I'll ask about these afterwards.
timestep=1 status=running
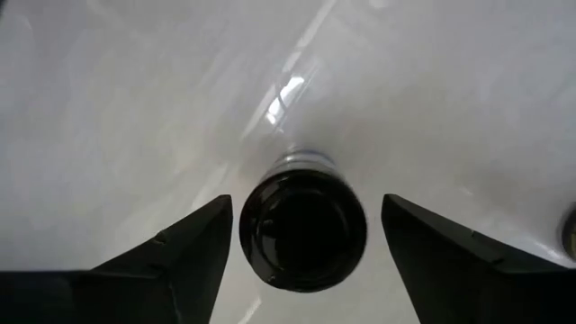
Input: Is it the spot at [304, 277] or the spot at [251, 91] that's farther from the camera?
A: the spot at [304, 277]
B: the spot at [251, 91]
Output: B: the spot at [251, 91]
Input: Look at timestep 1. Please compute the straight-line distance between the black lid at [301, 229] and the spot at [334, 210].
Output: 1.3 cm
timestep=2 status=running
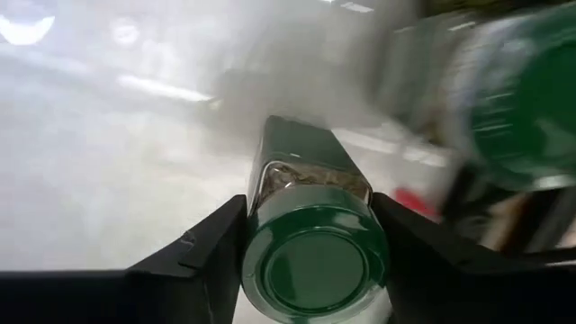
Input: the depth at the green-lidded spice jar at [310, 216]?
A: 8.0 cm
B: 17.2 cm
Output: A: 8.0 cm
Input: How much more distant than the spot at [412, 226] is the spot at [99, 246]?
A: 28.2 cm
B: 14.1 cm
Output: B: 14.1 cm
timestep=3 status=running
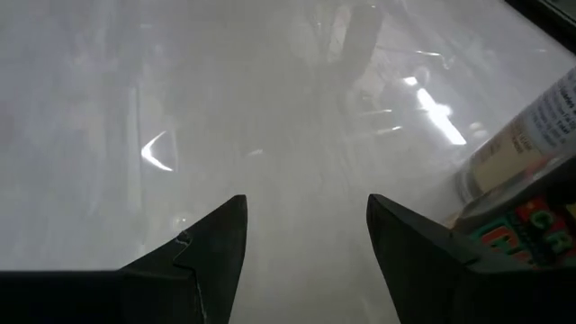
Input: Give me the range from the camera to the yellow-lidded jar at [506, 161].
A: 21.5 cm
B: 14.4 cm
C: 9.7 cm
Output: B: 14.4 cm
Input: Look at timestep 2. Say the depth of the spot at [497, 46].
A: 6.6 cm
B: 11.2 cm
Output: A: 6.6 cm
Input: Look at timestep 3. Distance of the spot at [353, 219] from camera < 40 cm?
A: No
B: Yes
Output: B: Yes
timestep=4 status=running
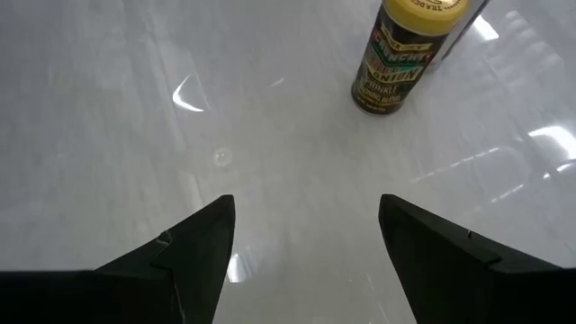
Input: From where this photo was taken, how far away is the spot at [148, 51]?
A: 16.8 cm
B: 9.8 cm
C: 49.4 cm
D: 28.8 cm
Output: D: 28.8 cm
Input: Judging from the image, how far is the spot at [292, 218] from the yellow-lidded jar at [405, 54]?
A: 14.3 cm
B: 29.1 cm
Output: A: 14.3 cm
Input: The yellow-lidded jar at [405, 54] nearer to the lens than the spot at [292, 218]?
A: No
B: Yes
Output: B: Yes
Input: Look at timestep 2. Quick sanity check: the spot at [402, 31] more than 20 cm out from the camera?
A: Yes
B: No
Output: B: No
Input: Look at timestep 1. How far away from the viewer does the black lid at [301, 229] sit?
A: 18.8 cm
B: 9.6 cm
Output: B: 9.6 cm
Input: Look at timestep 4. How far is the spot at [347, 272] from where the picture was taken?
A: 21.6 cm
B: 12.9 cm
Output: A: 21.6 cm
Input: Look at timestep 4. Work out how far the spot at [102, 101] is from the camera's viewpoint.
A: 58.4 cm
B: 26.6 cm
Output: B: 26.6 cm
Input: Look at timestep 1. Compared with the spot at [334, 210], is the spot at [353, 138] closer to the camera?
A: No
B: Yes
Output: A: No
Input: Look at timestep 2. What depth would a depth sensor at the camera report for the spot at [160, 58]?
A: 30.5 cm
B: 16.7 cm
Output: B: 16.7 cm
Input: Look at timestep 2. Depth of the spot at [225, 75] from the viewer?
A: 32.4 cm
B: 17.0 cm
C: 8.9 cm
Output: B: 17.0 cm
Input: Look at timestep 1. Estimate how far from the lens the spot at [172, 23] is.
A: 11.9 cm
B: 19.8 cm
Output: B: 19.8 cm
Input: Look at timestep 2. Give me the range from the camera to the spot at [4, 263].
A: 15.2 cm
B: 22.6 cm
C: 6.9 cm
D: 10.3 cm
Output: B: 22.6 cm
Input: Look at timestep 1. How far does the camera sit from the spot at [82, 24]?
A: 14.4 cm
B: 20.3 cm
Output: B: 20.3 cm
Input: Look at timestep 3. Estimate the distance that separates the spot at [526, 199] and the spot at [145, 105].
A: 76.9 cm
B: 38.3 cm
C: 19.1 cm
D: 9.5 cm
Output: C: 19.1 cm
